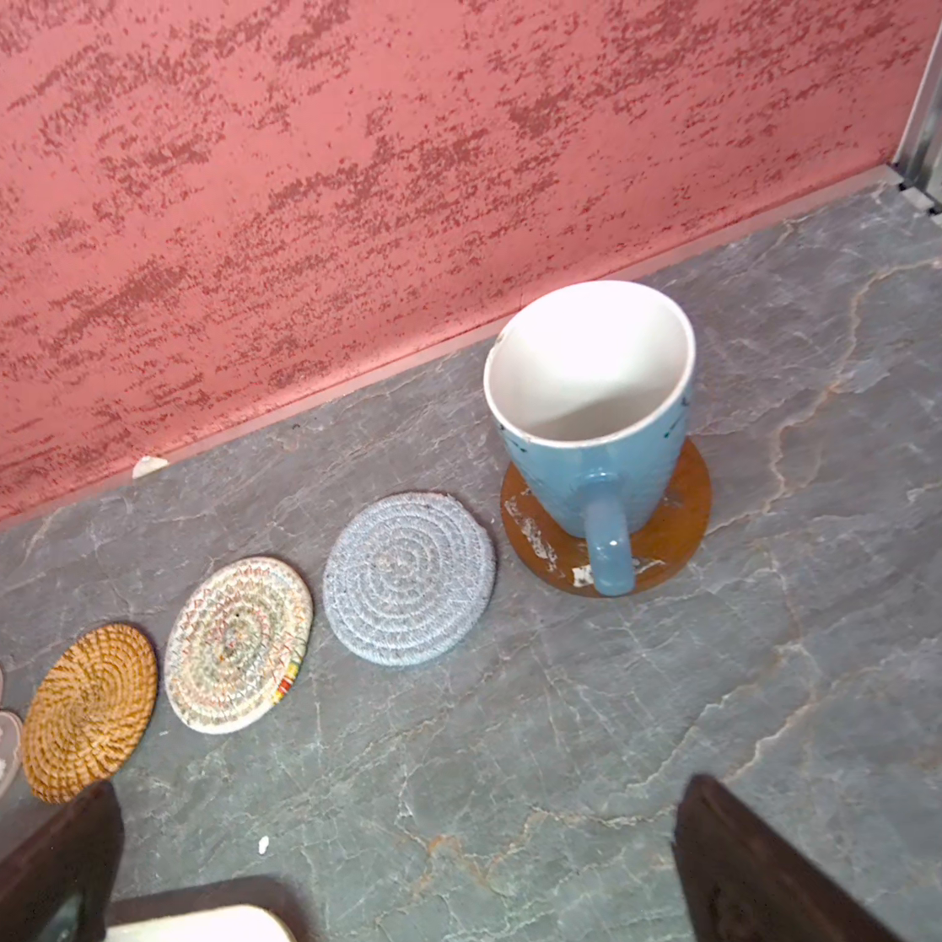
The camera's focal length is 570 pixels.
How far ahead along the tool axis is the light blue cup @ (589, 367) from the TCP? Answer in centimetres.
20.8 centimetres
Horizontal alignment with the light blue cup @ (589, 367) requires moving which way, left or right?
Right
